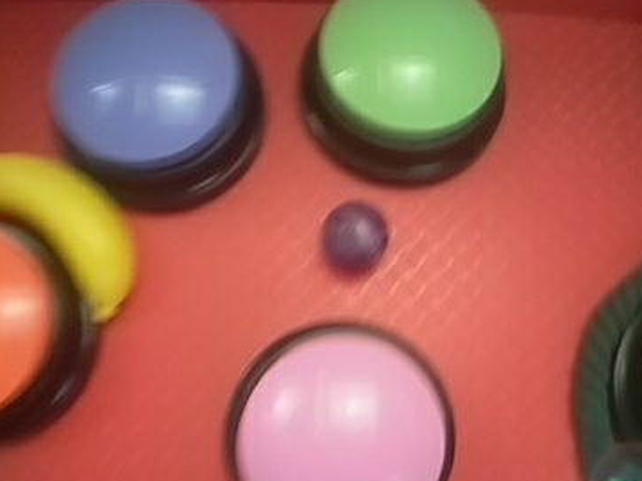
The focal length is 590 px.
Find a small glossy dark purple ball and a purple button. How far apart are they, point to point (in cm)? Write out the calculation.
Small glossy dark purple ball: at (356, 235), depth ≈ 22.6 cm
Purple button: at (151, 77), depth ≈ 22.0 cm
Gap across the image ≈ 9.9 cm
Depth gap = 22.6 − 22.0 = 0.6 cm
Straight-line distance = √(gap across the image² + depth gap²) = √(9.9² + 0.6²) = 9.9 cm
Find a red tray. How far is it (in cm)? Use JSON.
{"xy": [523, 431], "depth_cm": 23.8}
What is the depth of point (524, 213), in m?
0.25
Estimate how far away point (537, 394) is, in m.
0.24
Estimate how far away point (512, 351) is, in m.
0.24
